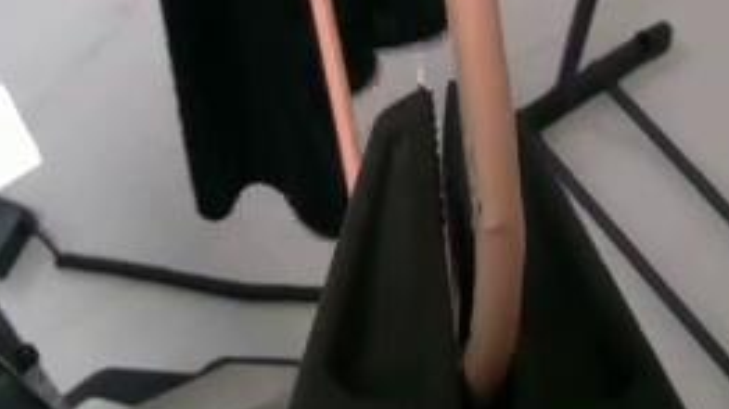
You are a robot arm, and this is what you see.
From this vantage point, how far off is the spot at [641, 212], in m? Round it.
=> 1.2 metres
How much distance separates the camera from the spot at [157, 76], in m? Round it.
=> 1.3 metres
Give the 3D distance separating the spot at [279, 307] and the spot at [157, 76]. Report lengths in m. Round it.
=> 0.4 metres
